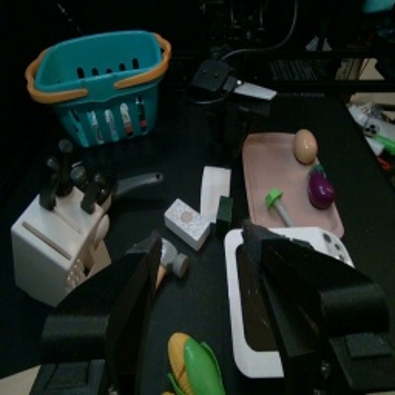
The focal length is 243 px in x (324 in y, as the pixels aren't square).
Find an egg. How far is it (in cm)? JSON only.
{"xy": [307, 146], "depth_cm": 45.4}
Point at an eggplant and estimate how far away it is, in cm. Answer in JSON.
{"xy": [321, 188], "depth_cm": 39.5}
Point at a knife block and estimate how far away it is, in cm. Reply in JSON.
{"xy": [54, 232], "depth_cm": 24.9}
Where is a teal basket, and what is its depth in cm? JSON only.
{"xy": [93, 85], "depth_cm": 42.7}
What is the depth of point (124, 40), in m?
0.566
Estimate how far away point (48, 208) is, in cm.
25.0
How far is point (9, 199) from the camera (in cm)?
44.1
